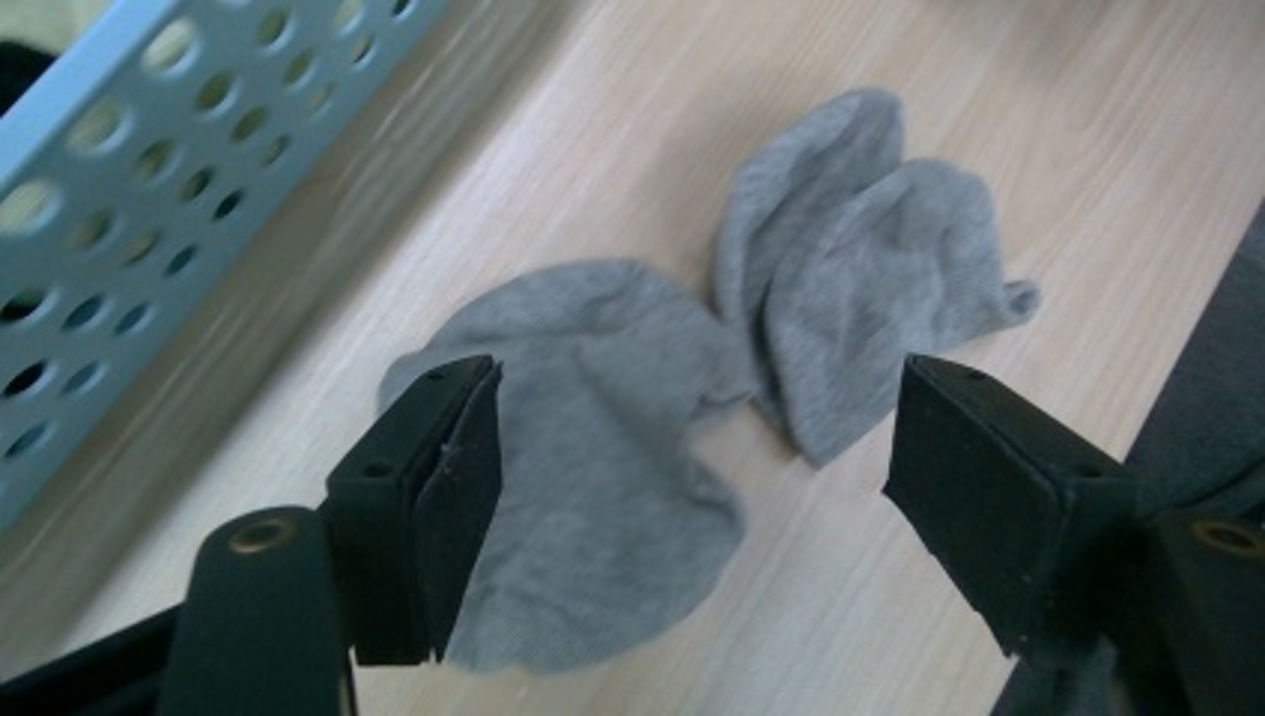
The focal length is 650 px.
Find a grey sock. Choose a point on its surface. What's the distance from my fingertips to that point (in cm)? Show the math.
Where the fingertips would meet: pixel (688, 401), depth ≈ 11.4 cm
Grey sock: pixel (616, 526), depth ≈ 16.3 cm
Forward = object depth − fingertip depth = 16.3 − 11.4 = 4.9 cm
Right of the fingertips ≈ -1.4 cm
Down from the fingertips ≈ 3.5 cm
Distance = √(forward² + right² + down²) = √(4.9² + (-1.4)² + 3.5²) = 6.2 cm
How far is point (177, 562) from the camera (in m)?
0.154
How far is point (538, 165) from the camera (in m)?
0.174
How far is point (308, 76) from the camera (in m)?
0.130
